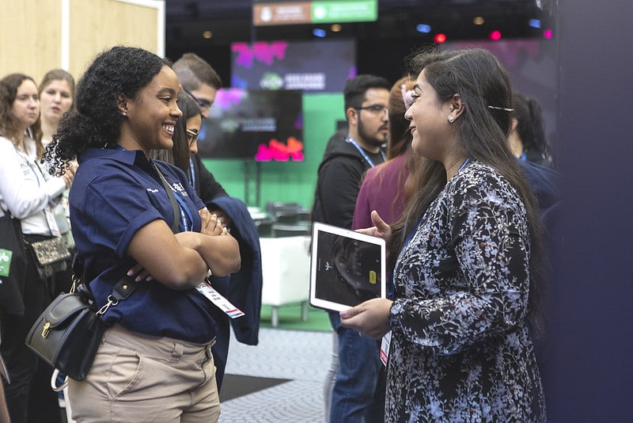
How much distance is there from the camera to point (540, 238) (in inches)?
72.1

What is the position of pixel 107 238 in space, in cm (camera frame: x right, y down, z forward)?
(-52, 7, 196)

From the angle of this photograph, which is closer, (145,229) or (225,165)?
(145,229)

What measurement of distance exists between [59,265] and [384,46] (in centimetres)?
1275

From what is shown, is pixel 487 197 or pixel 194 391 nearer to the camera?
pixel 487 197

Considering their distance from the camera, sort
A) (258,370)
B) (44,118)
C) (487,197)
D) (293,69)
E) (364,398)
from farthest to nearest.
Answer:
1. (293,69)
2. (258,370)
3. (44,118)
4. (364,398)
5. (487,197)

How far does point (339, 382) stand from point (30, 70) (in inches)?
129

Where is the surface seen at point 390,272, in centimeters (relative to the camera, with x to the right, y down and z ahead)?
(22, 18, 234)

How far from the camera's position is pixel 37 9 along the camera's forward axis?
17.4 ft

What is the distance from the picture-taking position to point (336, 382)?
3365mm

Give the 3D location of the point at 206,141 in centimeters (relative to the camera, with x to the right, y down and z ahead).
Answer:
(-208, -133, 1490)

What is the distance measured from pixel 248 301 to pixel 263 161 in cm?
1225

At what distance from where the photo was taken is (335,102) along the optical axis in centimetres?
1460

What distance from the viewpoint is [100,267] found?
2.07 metres

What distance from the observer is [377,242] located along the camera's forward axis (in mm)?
2066

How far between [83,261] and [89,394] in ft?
1.22

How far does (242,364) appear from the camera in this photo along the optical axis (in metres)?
6.29

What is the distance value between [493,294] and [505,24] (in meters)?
13.4

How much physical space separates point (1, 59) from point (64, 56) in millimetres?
541

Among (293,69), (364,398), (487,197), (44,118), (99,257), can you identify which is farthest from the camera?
(293,69)

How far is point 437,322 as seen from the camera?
1.73 metres

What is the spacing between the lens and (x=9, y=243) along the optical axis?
3658 mm

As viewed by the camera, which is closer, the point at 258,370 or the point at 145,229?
the point at 145,229
